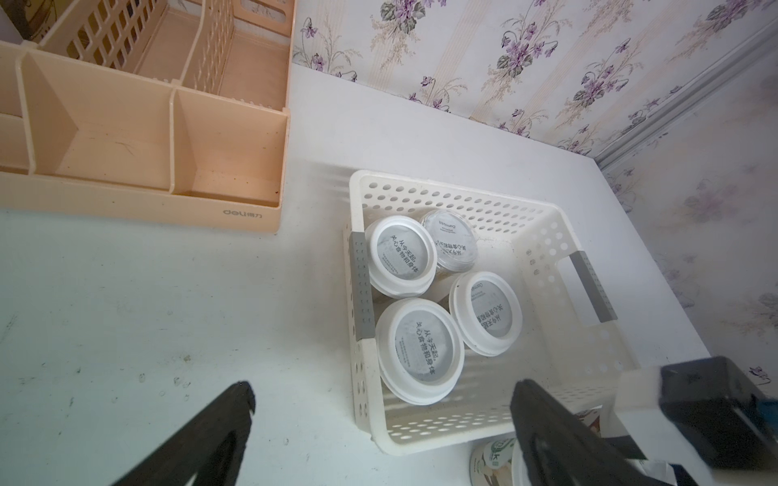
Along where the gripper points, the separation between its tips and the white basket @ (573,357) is 7 inches.
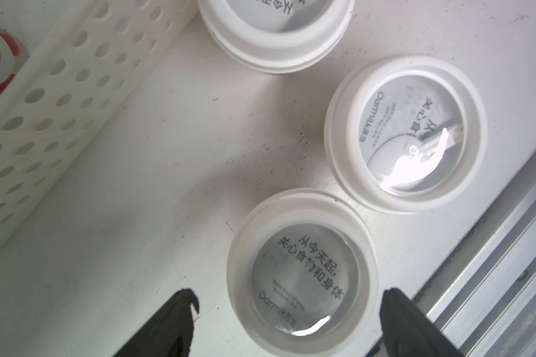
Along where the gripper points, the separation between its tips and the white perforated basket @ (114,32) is 3 inches.
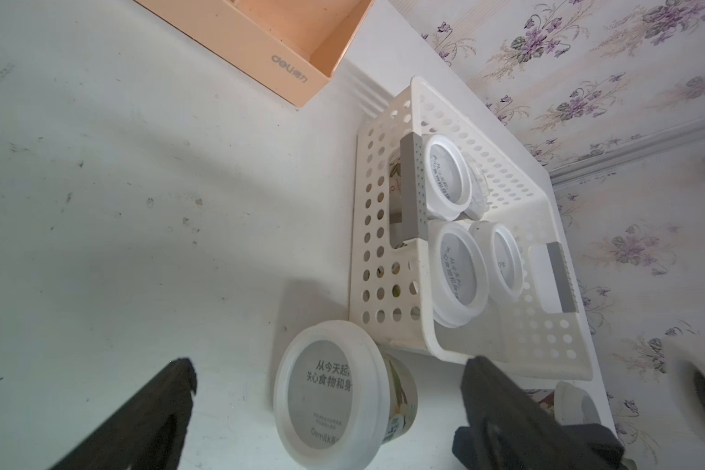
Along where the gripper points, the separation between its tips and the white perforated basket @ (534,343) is 7 inches.
